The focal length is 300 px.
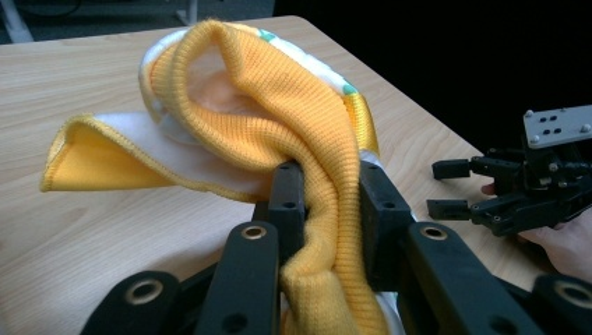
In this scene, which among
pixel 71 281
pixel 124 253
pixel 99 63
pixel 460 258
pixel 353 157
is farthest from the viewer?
pixel 99 63

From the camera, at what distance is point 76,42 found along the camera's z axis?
0.352m

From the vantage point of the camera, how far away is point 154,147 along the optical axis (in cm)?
10.4

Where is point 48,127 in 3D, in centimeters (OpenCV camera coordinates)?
(-22.3, -3.6, 27.0)

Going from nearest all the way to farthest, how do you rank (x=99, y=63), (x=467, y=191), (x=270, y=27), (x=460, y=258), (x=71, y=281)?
(x=460, y=258) < (x=71, y=281) < (x=99, y=63) < (x=467, y=191) < (x=270, y=27)

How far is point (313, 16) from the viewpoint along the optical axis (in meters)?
1.190

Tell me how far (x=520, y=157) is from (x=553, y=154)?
6.6cm

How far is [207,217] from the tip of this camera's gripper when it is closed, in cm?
17.0

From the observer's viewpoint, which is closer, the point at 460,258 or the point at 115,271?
the point at 460,258

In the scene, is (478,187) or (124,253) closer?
(124,253)

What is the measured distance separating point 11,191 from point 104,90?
0.444 feet

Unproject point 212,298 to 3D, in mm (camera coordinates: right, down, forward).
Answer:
(-15, 23, 53)

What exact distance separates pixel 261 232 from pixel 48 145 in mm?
278

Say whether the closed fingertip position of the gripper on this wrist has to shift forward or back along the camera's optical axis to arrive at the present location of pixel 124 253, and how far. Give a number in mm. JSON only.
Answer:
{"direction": "forward", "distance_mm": 106}

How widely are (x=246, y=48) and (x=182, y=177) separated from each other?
2.03 inches

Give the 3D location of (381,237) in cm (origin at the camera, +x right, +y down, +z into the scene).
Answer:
(2.2, 1.8, 7.6)

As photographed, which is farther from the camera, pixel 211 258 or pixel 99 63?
pixel 99 63

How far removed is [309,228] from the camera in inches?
3.41

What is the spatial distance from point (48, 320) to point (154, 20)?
5.955 feet

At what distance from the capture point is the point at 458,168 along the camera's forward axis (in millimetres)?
357

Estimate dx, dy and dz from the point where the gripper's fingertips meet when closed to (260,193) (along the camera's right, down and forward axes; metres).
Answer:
(-0.024, 0.003, 0.006)

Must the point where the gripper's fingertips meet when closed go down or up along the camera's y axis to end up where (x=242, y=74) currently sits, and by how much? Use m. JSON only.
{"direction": "up", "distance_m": 0.036}

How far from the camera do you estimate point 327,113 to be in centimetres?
9.7

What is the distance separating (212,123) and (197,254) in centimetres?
16.7

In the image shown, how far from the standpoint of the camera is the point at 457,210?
0.307 meters

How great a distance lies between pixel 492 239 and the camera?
335 millimetres

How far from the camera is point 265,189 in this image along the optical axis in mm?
118
